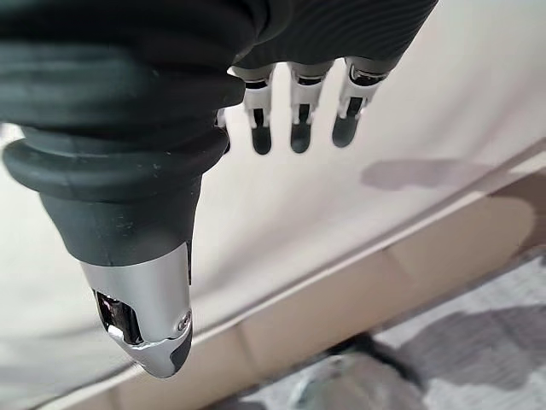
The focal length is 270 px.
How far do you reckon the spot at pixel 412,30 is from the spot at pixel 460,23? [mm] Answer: ~162 millimeters
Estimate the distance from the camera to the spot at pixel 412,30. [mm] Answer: ~92 millimeters
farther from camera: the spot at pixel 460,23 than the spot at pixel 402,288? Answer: no
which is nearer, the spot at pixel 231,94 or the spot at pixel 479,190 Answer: the spot at pixel 231,94
